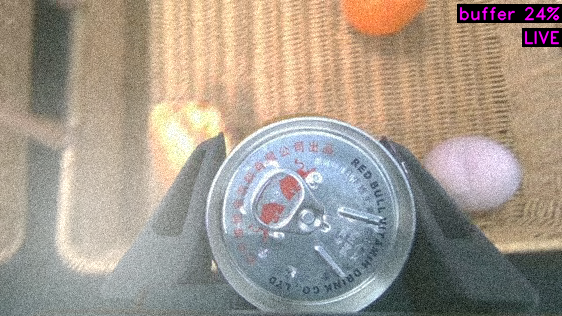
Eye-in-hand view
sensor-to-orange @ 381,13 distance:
23.7 cm
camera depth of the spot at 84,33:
21.7 cm
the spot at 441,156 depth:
23.8 cm
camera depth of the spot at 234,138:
22.5 cm
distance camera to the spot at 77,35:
21.2 cm
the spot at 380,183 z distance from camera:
9.2 cm
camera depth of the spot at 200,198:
9.7 cm
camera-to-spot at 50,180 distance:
26.4 cm
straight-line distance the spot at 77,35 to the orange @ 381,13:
24.0 cm
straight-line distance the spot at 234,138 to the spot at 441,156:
17.2 cm
